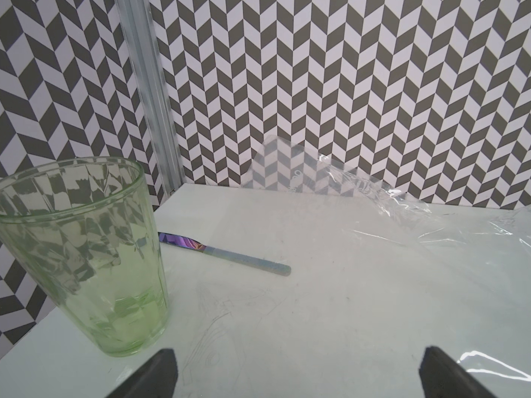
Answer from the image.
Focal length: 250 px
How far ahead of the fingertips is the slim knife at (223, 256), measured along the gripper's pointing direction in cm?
Roughly 18.5 centimetres ahead of the tips.
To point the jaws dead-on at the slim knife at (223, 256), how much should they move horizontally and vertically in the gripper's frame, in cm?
Shift 6.5 centimetres to the left and 10.5 centimetres down.
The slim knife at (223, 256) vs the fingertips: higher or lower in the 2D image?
In the 2D image, the slim knife at (223, 256) appears higher than the fingertips.
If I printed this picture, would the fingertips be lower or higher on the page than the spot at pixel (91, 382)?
The fingertips are higher in the picture.
